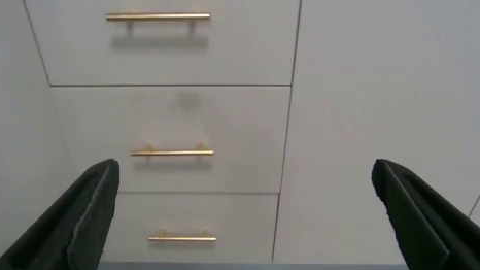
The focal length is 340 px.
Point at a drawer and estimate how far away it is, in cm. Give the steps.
Pixel: (232, 48)
Edge pixels: (37, 38), (295, 38)
Span in the image = 295 − 37 = 258 px
Real span ≈ 40.1 cm
Distance = focal length × real span / span in the image = 340 × 40.1 / 258 = 52.8 cm
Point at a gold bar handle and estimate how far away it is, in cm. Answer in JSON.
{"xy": [115, 17], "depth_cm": 49.5}
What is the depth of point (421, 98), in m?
0.56
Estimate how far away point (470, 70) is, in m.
0.53
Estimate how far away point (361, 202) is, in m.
0.71
